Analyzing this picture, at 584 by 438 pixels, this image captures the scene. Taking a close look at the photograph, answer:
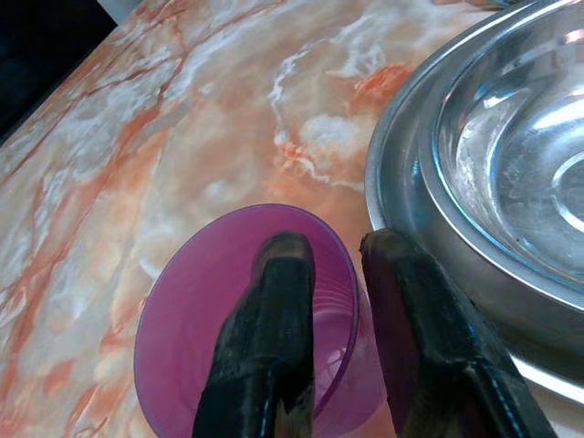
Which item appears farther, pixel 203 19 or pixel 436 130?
pixel 203 19

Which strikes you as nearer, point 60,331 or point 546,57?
point 546,57

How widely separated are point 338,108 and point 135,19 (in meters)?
0.478

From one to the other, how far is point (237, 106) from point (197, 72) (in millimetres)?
101

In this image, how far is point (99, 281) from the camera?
25.6cm

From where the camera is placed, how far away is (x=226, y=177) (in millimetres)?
249

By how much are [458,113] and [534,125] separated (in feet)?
0.104

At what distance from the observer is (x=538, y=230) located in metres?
0.132

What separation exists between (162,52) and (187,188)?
256 millimetres

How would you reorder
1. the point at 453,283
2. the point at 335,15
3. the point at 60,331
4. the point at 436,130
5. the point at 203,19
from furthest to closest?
the point at 203,19 > the point at 335,15 > the point at 60,331 > the point at 436,130 > the point at 453,283

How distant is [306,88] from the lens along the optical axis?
10.38 inches

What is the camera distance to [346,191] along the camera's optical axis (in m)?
0.195

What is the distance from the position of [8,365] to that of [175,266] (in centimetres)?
20.7

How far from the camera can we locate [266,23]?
0.355 m

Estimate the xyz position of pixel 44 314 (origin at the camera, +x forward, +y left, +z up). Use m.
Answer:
(0.265, 0.179, -0.074)

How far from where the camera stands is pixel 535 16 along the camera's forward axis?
13.4 cm

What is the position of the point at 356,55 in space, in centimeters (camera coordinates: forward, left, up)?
(25.9, -4.8, 11.3)

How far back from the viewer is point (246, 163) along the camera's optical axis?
0.811ft

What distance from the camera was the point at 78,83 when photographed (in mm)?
513

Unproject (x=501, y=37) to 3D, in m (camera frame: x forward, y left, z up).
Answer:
(0.137, -0.081, 0.067)

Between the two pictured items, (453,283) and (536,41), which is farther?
(536,41)

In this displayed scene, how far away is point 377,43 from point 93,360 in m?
0.279

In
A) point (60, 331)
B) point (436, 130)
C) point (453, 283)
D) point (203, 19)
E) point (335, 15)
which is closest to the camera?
point (453, 283)
